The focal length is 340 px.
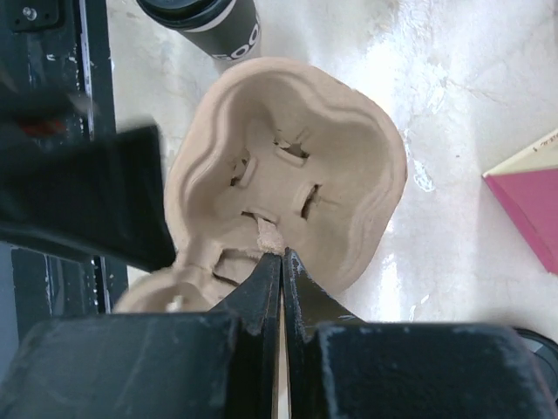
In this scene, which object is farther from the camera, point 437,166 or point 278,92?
point 437,166

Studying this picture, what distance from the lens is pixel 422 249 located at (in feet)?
1.088

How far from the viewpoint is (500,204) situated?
1.038ft

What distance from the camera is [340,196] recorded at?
0.191 metres

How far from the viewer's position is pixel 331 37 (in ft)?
1.113

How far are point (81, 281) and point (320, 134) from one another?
36.3cm

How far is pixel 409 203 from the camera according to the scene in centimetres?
33.2

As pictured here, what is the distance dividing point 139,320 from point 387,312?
33.9cm

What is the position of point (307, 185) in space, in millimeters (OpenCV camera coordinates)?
(12, -17, 200)

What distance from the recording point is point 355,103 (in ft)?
0.532

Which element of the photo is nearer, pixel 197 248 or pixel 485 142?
pixel 197 248

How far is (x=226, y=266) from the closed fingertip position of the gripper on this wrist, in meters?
0.032

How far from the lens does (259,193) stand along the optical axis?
19.3 cm

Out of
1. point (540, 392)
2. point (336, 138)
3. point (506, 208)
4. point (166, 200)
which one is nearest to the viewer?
point (540, 392)

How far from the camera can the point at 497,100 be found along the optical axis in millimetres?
313

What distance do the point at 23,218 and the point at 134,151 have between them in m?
0.054

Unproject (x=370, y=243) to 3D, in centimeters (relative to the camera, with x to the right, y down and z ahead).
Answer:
(4.3, 1.5, 17.6)

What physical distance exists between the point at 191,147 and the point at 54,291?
1.223ft

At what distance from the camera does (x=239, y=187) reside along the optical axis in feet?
0.618

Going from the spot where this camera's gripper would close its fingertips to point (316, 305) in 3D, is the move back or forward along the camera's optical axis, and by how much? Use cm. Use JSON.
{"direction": "back", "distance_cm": 6.5}

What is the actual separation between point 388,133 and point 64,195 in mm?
143

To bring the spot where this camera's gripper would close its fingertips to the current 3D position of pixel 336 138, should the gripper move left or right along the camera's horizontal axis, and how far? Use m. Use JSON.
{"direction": "right", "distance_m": 0.028}

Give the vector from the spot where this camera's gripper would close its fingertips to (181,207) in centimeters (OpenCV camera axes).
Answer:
(-4.5, -2.1, 0.3)

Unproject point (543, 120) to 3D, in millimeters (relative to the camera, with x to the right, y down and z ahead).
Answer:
(233, -85, 306)

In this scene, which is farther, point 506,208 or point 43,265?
point 43,265

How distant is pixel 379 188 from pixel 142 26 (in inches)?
13.82

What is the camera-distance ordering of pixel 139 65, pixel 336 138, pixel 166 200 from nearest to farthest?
pixel 166 200
pixel 336 138
pixel 139 65
